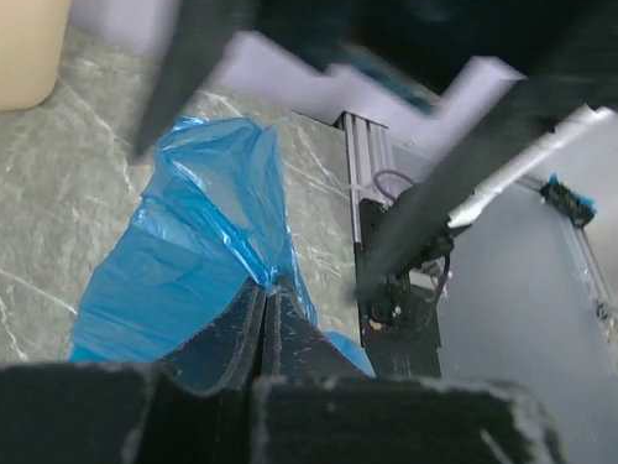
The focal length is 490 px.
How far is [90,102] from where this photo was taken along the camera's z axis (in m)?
0.60

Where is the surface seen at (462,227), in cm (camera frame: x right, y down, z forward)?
(17.9, -0.6, 57.2)

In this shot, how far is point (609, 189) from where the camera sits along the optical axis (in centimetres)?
107.2

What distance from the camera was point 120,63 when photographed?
2.173ft

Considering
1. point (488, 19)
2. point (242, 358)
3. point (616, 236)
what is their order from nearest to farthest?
point (242, 358), point (488, 19), point (616, 236)

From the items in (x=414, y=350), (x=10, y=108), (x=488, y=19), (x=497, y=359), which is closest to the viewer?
(x=488, y=19)

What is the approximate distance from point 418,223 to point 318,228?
1.731 feet

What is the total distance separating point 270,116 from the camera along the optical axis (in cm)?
75.3

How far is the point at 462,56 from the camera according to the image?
0.16m

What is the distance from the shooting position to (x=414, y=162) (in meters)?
0.86

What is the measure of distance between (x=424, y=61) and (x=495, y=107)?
46mm

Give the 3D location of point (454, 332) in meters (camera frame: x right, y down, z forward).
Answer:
(0.202, 0.140, 0.684)

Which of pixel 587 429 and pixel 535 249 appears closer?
pixel 587 429

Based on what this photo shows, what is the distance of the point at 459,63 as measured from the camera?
0.16m

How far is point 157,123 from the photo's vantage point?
0.17 metres

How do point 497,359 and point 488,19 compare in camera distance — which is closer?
point 488,19

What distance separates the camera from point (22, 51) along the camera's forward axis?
47.6 centimetres

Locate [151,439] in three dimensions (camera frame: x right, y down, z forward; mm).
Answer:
(-12, 16, 36)

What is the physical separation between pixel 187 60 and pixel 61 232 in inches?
15.82

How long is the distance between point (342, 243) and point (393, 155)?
24.5cm

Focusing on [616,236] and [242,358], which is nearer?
[242,358]

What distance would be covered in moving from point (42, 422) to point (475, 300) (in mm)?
765
